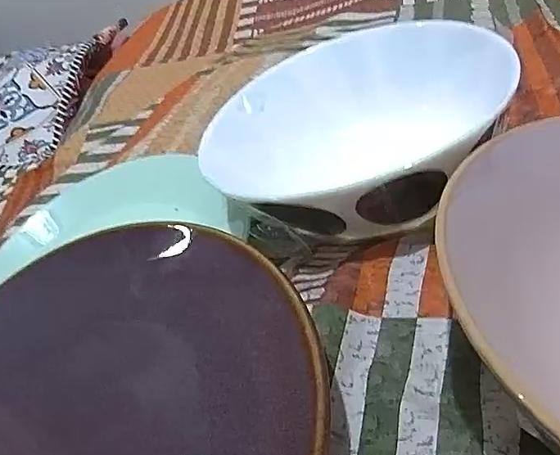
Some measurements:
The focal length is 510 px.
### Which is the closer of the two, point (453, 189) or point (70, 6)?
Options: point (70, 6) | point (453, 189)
point (453, 189)

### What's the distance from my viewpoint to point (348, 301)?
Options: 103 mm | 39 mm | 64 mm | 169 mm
169 mm

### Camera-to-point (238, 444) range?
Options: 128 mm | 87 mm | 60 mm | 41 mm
128 mm

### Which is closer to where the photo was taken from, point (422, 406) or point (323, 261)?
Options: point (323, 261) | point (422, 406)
point (422, 406)

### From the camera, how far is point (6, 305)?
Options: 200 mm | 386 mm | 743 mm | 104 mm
200 mm

